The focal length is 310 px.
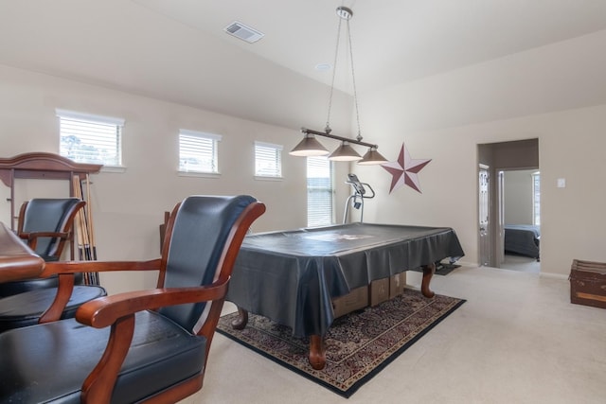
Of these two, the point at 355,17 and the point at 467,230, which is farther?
the point at 467,230

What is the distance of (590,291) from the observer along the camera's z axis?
11.4 ft

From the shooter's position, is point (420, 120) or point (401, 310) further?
point (420, 120)

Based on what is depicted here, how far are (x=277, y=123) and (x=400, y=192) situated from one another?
2792mm

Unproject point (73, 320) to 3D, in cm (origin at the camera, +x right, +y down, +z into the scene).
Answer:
(-103, 53, 141)

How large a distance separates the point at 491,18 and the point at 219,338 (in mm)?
4354

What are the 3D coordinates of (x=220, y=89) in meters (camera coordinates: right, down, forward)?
(-1.16, -1.58, 4.43)

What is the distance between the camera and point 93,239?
347 centimetres

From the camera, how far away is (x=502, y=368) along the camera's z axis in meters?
2.23

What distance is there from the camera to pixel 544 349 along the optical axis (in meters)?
2.49

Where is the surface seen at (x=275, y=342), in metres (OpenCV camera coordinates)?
(-0.24, 1.19, 2.66)

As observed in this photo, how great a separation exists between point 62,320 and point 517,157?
7.21 m

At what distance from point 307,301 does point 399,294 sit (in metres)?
2.11

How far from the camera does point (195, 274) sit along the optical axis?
1387 millimetres

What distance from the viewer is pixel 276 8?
10.6 ft

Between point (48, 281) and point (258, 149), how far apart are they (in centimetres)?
377

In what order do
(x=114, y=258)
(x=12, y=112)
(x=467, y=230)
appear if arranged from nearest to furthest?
(x=12, y=112)
(x=114, y=258)
(x=467, y=230)

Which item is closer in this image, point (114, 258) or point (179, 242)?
point (179, 242)

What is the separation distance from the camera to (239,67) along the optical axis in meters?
4.26

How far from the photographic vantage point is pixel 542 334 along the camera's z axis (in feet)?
9.07

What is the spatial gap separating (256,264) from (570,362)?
241 centimetres

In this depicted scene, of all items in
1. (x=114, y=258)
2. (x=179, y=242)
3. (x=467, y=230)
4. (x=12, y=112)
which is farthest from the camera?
(x=467, y=230)

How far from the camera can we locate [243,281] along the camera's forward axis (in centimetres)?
251
